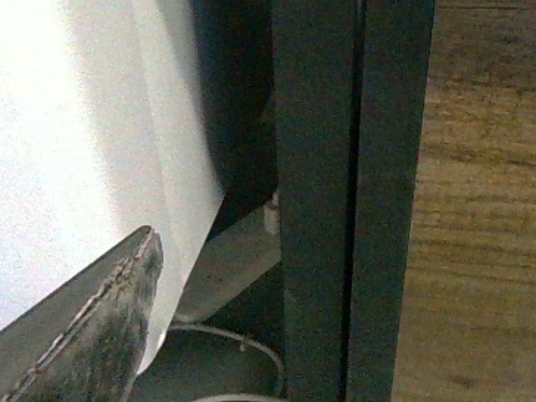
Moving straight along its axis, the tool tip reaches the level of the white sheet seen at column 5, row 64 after 9.0 cm.
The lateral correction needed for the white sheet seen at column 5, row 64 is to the left.
